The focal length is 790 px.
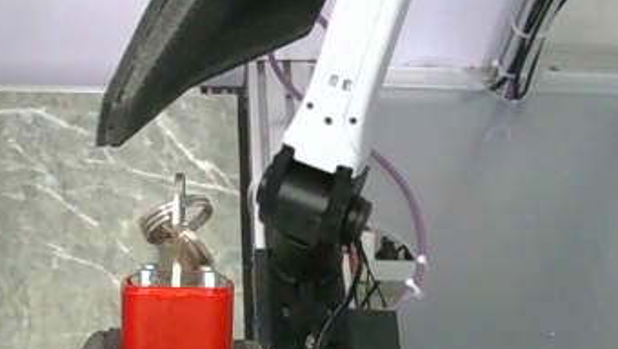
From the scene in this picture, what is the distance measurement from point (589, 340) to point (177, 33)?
65.7 cm

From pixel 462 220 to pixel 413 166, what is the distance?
81 mm

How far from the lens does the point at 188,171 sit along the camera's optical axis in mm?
802

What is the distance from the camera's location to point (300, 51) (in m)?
0.918

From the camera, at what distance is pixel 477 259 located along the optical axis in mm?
766

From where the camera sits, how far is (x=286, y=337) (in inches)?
26.26

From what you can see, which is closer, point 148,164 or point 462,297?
point 462,297

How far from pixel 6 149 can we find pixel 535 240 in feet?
1.774

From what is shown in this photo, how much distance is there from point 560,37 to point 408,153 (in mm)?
306

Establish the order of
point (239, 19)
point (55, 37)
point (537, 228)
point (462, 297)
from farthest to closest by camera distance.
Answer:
point (55, 37) → point (537, 228) → point (462, 297) → point (239, 19)

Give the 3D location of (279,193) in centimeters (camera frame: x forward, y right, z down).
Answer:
(61.6, -2.5, 1.6)

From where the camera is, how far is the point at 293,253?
0.670 metres

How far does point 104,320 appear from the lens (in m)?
0.670

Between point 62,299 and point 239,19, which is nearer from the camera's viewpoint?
point 239,19

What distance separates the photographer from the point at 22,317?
66.1 centimetres

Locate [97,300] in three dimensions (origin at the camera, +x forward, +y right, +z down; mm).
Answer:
(683, -190, 113)

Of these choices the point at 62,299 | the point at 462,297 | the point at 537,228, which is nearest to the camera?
the point at 62,299

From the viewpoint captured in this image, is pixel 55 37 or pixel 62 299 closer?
pixel 62 299

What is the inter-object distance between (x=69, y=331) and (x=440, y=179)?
1.330ft

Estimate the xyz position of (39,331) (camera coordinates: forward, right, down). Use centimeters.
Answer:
(65.4, -23.5, 13.6)

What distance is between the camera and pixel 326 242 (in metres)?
0.637

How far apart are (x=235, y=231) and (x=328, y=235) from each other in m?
0.163

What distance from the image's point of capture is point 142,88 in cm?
14.7
